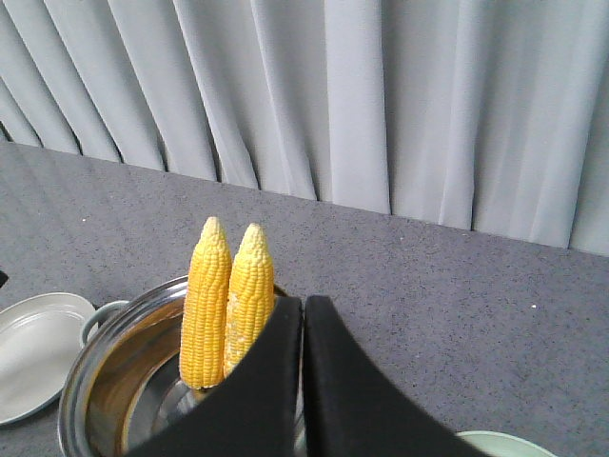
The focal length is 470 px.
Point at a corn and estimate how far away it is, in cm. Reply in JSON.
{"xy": [204, 321], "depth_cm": 48.0}
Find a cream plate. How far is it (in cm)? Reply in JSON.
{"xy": [41, 326], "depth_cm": 67.7}
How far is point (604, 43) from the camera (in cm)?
47.3
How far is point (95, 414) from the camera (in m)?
0.441
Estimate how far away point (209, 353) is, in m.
0.486
